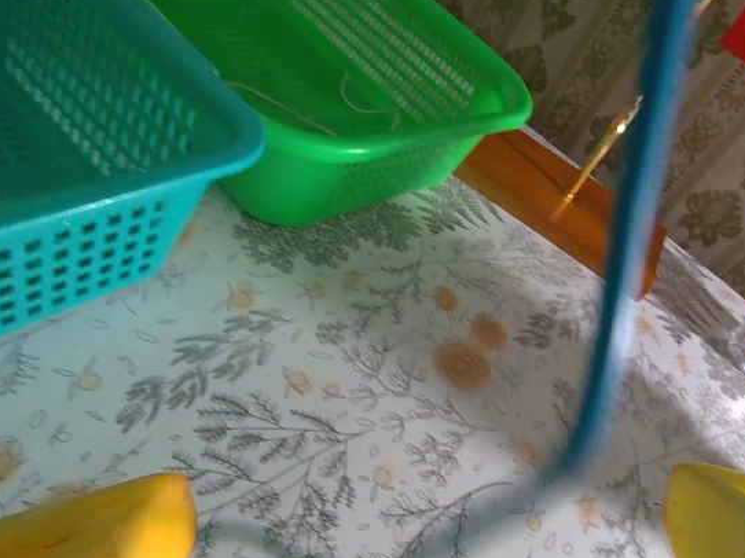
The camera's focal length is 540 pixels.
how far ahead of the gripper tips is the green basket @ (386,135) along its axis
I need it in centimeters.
24.3 centimeters
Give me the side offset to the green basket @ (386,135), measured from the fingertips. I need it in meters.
0.021 meters left
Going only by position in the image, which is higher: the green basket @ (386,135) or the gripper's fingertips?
the green basket @ (386,135)
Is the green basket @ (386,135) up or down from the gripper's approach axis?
up
